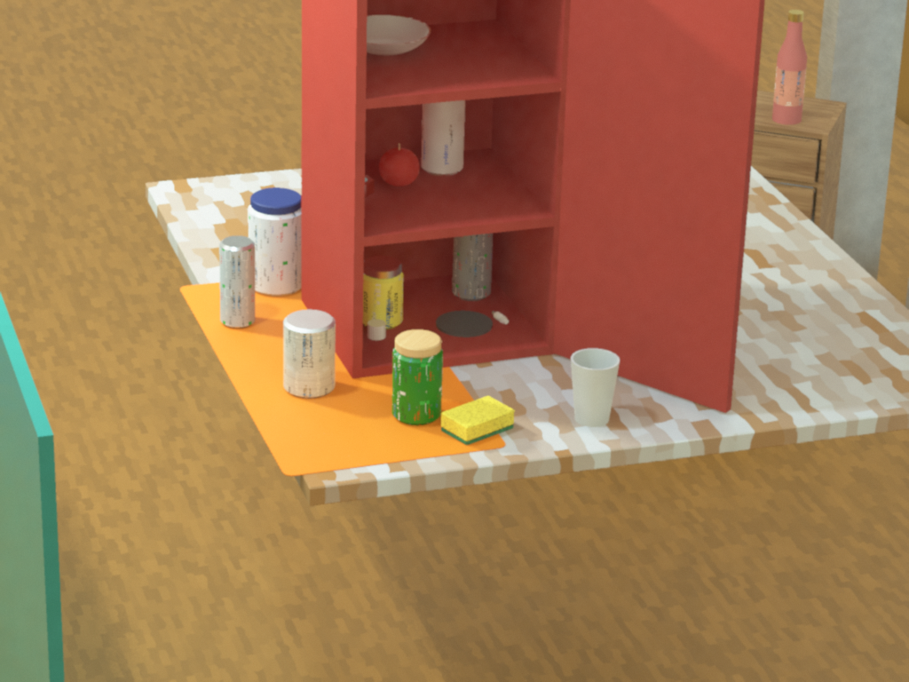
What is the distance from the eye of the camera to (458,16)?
153.82 inches

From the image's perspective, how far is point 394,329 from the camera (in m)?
3.906

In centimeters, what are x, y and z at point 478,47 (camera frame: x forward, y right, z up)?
(381.1, 3.5, 43.1)

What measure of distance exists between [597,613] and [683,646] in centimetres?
17.7

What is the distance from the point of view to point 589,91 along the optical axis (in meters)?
3.670

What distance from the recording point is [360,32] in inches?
140.07

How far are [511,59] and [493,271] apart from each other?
0.433 meters

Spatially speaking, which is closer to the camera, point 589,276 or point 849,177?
point 589,276

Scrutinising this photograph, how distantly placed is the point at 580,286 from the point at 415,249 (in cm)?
35.7

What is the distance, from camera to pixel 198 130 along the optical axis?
21.863 ft

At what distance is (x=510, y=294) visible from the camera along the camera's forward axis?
4009 millimetres

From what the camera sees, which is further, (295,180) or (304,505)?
(304,505)

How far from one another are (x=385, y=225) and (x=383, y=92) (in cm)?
20.9

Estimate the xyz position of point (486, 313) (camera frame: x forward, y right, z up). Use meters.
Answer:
(3.966, 0.048, 0.041)

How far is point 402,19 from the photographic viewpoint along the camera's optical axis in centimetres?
383.7

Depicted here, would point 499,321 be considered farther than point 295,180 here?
No

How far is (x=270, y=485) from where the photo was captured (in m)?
4.989
